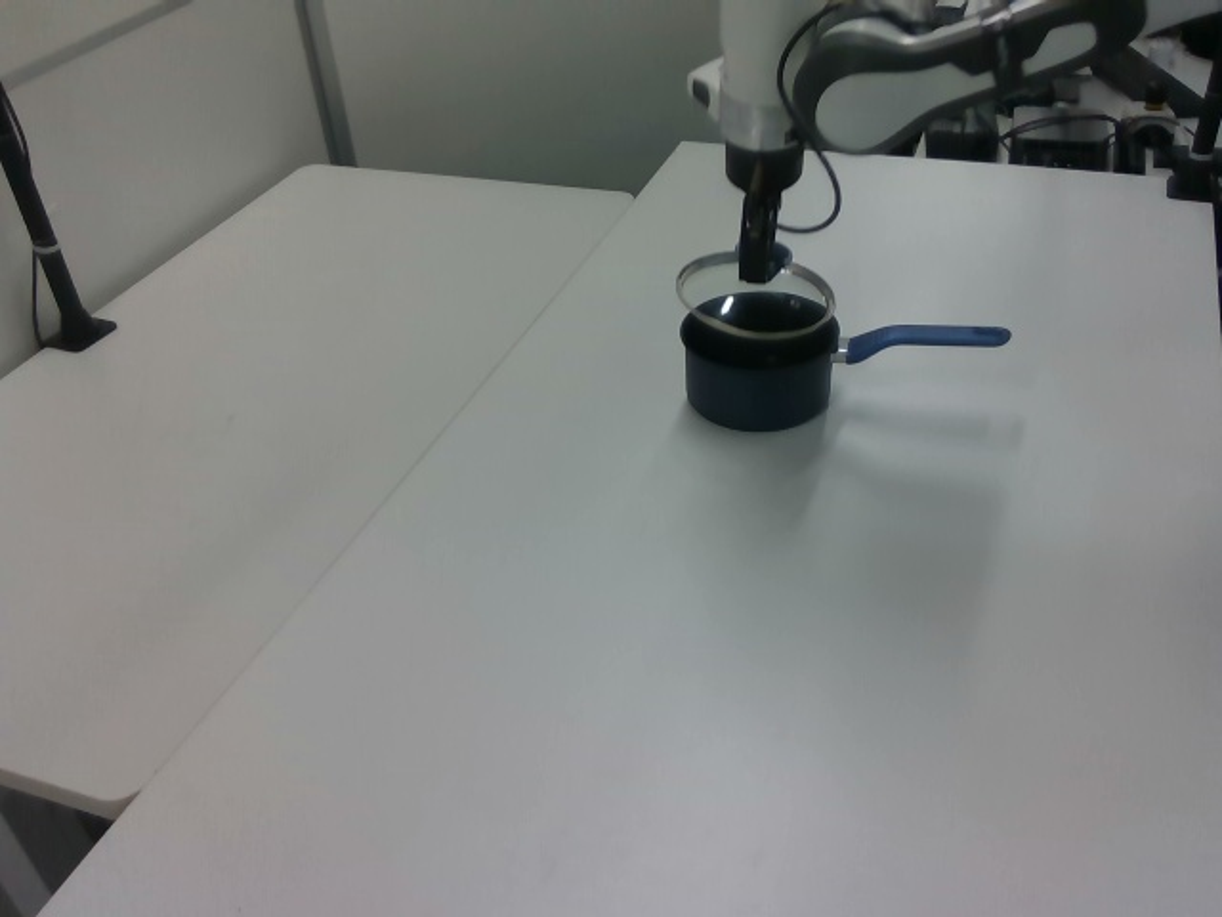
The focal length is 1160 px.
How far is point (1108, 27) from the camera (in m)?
0.85
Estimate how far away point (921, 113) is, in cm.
90.9
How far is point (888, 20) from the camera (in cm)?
91.9
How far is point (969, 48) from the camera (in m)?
0.87
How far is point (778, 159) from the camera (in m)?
1.07
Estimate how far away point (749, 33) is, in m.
0.97
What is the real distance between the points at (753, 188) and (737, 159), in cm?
3.1
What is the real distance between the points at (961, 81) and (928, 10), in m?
0.12
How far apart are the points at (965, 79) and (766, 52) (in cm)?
17.7
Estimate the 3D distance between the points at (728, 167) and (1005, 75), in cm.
29.7
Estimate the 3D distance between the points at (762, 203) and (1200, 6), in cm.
39.6
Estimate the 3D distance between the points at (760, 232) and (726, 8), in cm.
21.2
